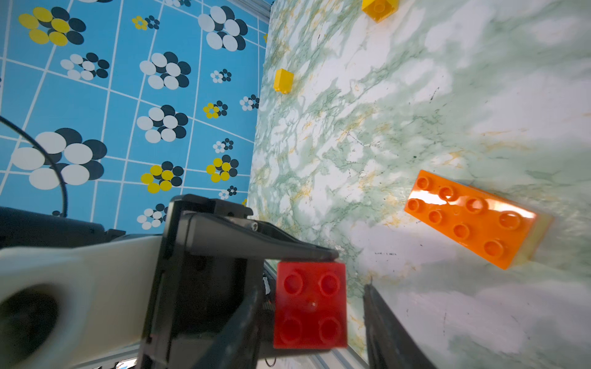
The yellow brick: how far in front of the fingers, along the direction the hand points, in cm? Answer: roughly 43.9 cm
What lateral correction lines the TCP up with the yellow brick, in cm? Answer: left by 6.1 cm
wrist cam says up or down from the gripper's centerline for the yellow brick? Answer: up
